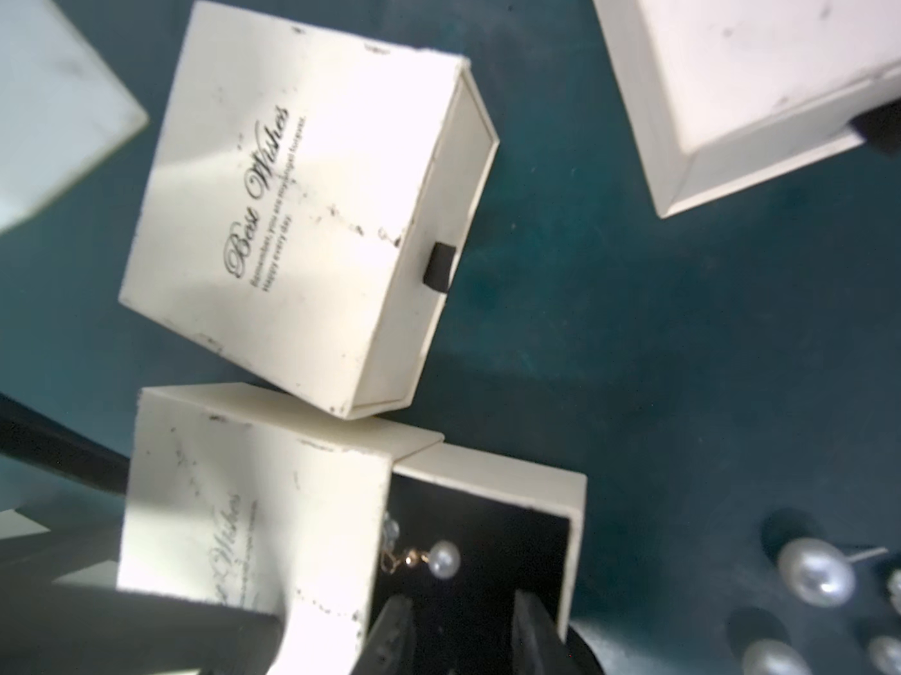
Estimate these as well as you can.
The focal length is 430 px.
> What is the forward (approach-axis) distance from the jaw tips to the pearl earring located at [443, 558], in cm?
About 0.7 cm along the axis.
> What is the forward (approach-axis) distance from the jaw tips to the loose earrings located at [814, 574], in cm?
About 0.7 cm along the axis.
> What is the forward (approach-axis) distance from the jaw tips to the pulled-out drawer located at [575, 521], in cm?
About 0.6 cm along the axis.
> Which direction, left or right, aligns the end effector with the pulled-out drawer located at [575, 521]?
From what I can see, right.
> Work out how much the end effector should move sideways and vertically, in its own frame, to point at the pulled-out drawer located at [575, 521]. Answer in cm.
Go 2.6 cm right and 2.3 cm up.
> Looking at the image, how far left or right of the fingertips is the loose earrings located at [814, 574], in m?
Roughly 0.083 m right.
